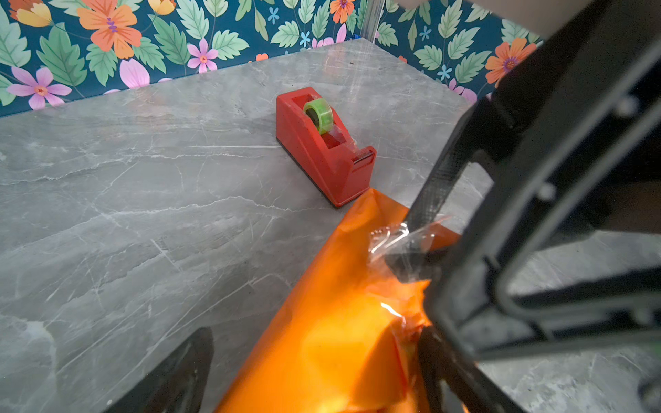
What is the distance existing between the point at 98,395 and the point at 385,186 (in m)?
0.337

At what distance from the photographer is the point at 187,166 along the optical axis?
301 millimetres

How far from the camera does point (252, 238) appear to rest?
25.5 cm

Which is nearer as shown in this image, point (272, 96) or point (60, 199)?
point (60, 199)

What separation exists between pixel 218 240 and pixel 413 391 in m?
0.220

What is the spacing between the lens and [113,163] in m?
0.290

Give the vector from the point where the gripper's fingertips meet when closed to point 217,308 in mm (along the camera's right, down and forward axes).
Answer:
(-94, 37, 117)

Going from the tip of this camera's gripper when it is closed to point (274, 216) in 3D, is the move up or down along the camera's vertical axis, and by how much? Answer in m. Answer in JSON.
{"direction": "up", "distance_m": 0.039}

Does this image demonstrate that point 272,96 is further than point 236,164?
Yes

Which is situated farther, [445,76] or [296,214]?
[445,76]

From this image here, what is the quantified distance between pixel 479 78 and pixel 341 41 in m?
0.349

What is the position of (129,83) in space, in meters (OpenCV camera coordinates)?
(-0.332, -0.202, 0.402)

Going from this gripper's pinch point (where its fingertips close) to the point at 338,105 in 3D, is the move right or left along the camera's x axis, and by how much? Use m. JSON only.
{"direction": "right", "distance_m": 0.035}

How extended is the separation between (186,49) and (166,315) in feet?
1.429

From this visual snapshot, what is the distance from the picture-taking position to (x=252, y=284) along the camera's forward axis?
228mm

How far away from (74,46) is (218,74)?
0.196 meters

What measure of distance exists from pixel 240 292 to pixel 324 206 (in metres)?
0.132

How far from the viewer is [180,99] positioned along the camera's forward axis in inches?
14.85

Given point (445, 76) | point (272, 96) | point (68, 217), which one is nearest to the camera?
point (68, 217)

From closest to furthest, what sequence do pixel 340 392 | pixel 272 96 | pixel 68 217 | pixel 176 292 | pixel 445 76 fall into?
1. pixel 340 392
2. pixel 176 292
3. pixel 68 217
4. pixel 272 96
5. pixel 445 76

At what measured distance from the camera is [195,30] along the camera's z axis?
41.3 cm

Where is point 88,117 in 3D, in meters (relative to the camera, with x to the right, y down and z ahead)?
(-0.331, -0.120, 0.330)

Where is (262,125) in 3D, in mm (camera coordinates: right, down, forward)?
(-92, -121, 367)

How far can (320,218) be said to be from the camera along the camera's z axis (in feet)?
0.922

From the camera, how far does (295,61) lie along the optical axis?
49.7 centimetres

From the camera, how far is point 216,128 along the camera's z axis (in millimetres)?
348

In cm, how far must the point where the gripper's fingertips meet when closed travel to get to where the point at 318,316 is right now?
0.8
